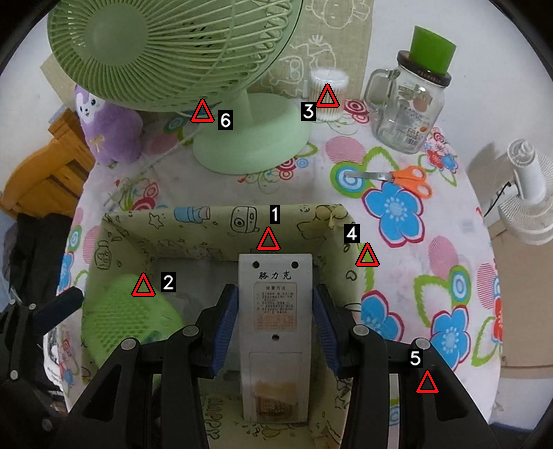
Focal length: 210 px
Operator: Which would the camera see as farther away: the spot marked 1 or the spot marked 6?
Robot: spot marked 6
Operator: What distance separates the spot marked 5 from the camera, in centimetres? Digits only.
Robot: 4.4
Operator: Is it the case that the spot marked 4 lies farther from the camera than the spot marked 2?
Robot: Yes.
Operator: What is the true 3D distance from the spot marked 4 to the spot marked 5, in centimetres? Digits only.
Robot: 17.2
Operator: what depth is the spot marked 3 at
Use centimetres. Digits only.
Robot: 24.4
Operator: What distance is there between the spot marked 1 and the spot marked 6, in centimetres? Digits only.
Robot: 30.7
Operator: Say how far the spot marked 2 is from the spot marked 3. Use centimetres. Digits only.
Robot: 31.0
